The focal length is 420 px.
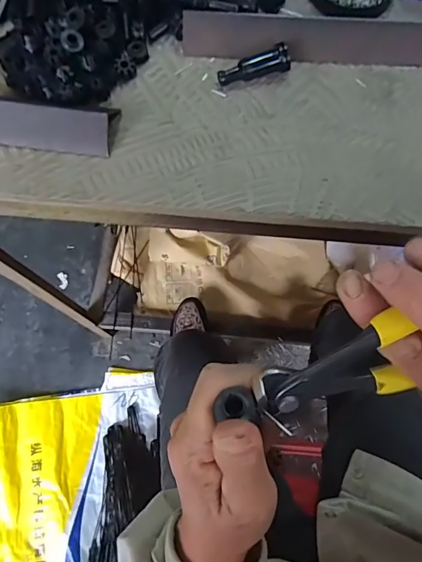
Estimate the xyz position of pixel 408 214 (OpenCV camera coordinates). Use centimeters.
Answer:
(16.9, -5.6, 35.2)

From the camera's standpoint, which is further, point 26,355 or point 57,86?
point 26,355

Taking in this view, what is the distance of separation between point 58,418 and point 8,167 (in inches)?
34.21

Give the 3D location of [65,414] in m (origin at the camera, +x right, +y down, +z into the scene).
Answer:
(-0.373, 0.347, 1.100)

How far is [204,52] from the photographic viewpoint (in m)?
0.421

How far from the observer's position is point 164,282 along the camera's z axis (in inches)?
42.63

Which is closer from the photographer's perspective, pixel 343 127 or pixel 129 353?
pixel 343 127

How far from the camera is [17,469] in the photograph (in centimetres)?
106.4

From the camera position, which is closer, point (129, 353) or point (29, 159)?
point (29, 159)

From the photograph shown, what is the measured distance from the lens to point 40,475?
41.45 inches

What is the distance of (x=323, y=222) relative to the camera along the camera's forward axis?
1.171 feet

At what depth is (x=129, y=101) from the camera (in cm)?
40.6

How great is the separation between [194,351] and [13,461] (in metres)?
0.785

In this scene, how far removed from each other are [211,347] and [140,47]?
1.130 ft

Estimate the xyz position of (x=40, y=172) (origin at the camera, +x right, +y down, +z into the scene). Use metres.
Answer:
(-0.147, -0.094, 0.386)

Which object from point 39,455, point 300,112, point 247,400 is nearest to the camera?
point 247,400

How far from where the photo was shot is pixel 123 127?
1.294 feet

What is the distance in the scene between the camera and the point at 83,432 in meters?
1.086

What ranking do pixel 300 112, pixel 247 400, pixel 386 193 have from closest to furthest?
pixel 247 400, pixel 386 193, pixel 300 112

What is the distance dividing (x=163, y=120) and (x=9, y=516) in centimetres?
106.6

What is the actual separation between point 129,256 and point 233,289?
28.8cm

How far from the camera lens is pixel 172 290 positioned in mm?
1076

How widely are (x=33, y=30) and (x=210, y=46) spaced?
16.2cm
